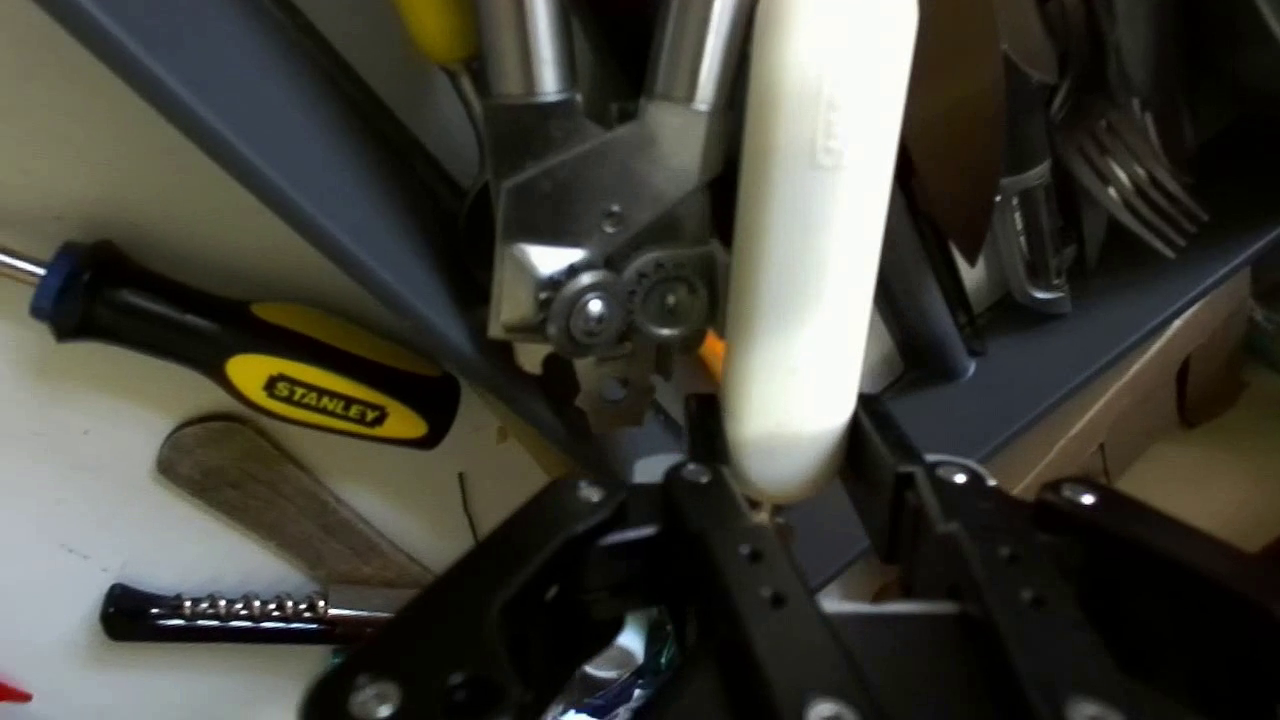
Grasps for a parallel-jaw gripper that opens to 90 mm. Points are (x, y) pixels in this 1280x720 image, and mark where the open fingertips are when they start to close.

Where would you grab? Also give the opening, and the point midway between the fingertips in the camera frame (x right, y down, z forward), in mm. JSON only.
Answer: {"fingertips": [[257, 546], [281, 656]], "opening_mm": 54, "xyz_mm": [-124, 80, 243]}

